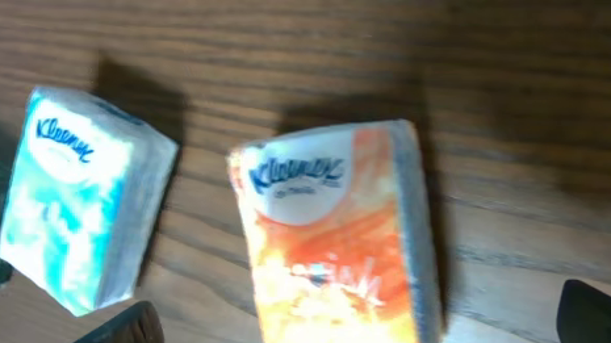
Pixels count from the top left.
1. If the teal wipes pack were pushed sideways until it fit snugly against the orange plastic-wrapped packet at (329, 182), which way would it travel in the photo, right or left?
right
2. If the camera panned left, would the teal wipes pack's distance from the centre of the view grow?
no
